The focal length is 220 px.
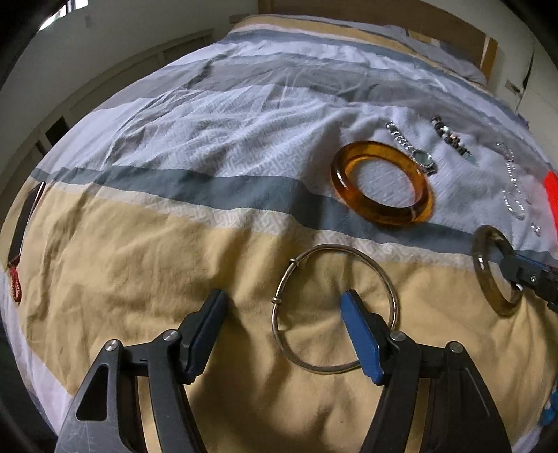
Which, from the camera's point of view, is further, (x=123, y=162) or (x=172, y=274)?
(x=123, y=162)

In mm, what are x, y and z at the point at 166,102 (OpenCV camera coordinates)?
(-163, -188, 222)

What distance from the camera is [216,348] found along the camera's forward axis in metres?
0.090

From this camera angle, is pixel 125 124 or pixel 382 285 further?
pixel 125 124

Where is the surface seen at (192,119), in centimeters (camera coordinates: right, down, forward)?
(-9.7, -12.5, 18.8)

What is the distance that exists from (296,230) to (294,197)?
21mm

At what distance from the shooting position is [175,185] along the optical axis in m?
0.139

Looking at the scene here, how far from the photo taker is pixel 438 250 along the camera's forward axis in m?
0.114

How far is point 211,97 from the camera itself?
0.747 ft

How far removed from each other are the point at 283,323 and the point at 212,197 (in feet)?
0.294

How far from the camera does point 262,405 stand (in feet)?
0.243

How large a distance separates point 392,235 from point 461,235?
0.063 metres

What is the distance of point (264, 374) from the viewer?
0.082 meters

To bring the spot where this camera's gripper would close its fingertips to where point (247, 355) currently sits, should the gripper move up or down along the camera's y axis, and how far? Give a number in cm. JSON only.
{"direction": "down", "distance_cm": 2.0}

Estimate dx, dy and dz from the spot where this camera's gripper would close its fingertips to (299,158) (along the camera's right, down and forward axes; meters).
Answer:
(0.011, -0.089, 0.010)

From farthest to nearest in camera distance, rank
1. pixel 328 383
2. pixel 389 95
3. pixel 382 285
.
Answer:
pixel 389 95 > pixel 382 285 > pixel 328 383

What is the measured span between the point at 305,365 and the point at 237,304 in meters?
0.045

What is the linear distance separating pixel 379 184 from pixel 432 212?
4.5 cm

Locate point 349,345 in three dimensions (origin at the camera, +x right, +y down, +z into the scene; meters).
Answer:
(0.032, 0.052, 0.091)

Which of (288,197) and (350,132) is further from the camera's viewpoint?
(350,132)

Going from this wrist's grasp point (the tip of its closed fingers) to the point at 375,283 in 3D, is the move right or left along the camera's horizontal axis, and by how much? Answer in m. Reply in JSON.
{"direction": "right", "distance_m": 0.050}

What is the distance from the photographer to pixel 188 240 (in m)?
0.119

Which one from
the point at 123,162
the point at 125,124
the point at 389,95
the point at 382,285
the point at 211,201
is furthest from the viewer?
the point at 389,95

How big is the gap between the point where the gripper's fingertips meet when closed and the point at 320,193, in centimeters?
6.7

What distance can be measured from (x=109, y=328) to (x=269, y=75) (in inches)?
14.07

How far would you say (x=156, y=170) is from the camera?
5.81 inches

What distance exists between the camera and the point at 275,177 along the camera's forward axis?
0.434 feet
